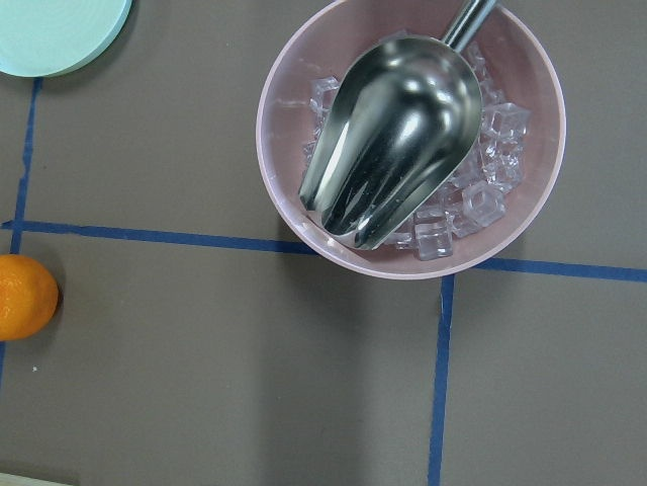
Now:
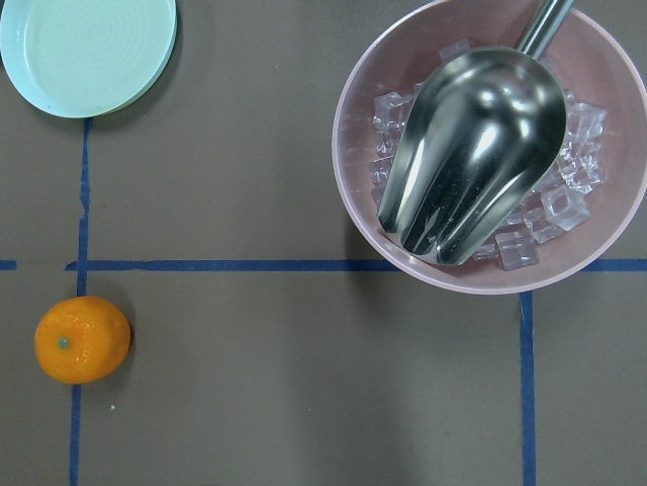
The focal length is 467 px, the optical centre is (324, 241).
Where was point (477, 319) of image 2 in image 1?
[399, 309]
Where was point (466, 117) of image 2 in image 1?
[391, 104]
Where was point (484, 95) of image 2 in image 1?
[410, 83]
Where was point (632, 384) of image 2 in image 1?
[541, 384]
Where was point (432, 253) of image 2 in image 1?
[350, 236]
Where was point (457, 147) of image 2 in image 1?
[381, 132]
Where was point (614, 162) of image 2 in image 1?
[532, 162]
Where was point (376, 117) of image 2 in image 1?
[313, 100]
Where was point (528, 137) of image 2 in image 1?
[449, 127]
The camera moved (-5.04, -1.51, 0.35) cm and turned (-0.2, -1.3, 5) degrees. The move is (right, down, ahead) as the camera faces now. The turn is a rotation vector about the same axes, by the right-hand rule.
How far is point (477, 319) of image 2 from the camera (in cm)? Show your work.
Match in image 1: (399, 309)
Lens distortion: small
With the camera's turn undone = (399, 309) rotated by (0.2, 1.3, -5) degrees = (415, 300)
Disparity in x = 415 - 477 = -62 px
Pixels from centre = 415 - 324 = 91 px
Depth = (focal length * move right - pixels from centre * move ahead) / disparity = (467 * (-5.04) - 91 * 0.35) / (-62) = (-2353.68 - 31.85) / (-62) = -2385.53 / (-62) = 38.5 cm
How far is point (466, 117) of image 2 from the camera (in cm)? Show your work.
Match in image 1: (391, 104)
Lens distortion: small
With the camera's turn undone = (391, 104) rotated by (0.2, 1.3, -5) degrees = (390, 96)
Disparity in x = 390 - 466 = -76 px
Pixels from centre = 390 - 324 = 66 px
Depth = (focal length * move right - pixels from centre * move ahead) / disparity = (467 * (-5.04) - 66 * 0.35) / (-76) = (-2353.68 - 23.1) / (-76) = -2376.78 / (-76) = 31.3 cm
